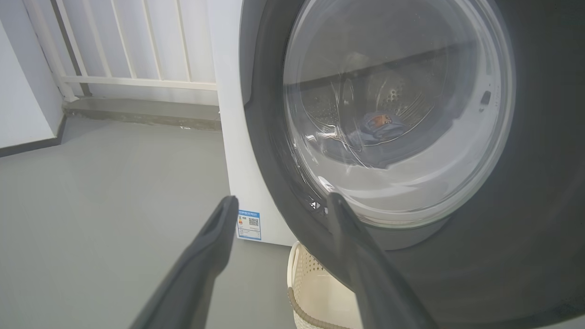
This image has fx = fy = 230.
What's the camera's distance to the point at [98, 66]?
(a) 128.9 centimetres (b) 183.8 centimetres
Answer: (a) 128.9 centimetres
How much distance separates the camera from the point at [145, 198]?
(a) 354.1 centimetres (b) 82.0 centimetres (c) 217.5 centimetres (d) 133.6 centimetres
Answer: (b) 82.0 centimetres
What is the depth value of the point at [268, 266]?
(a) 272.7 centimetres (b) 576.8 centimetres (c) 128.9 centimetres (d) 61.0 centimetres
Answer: (d) 61.0 centimetres
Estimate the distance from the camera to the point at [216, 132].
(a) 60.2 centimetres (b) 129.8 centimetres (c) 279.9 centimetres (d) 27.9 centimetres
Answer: (b) 129.8 centimetres
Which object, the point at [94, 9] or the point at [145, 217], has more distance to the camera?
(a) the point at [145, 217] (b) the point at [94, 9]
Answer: (b) the point at [94, 9]
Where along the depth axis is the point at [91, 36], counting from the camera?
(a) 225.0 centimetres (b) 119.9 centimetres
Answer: (b) 119.9 centimetres
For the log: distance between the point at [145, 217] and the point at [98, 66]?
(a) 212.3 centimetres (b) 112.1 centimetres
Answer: (b) 112.1 centimetres
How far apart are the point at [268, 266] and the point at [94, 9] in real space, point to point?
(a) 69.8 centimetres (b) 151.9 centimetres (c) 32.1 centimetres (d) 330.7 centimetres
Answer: (b) 151.9 centimetres
